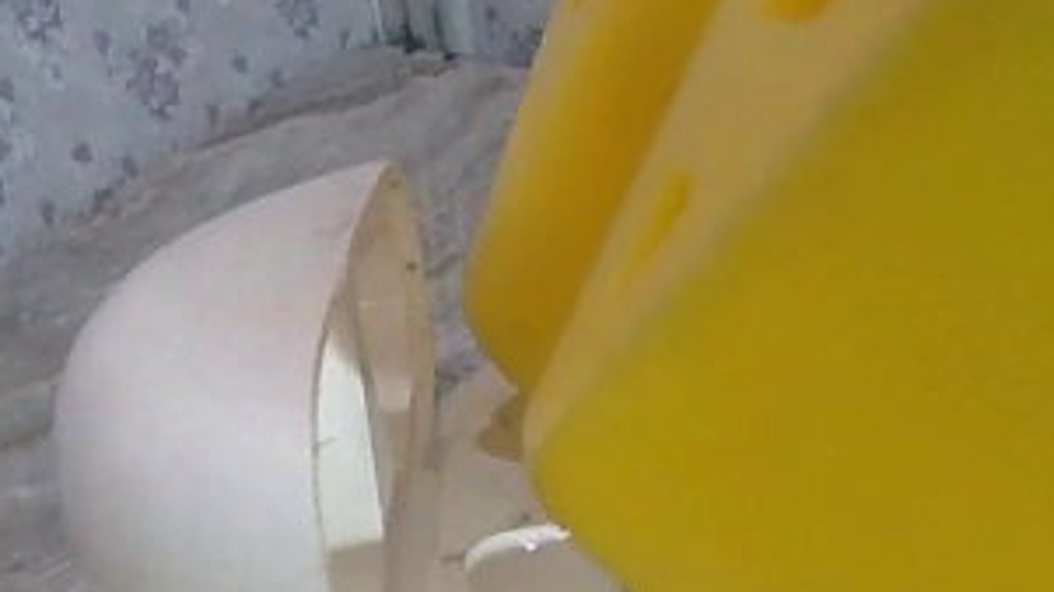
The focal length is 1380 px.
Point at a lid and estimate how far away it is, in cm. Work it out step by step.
Position in the image: (243, 408)
Edges: (57, 455), (425, 455)
Span in pixels = 425 - 57 = 368 px
Actual span ≈ 1.7 cm
Distance from the camera = focal length × actual span / span in pixels = 1380 × 1.7 / 368 = 6.4 cm
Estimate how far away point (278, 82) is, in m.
0.763
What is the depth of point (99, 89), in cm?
65.6
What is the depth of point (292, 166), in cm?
66.8
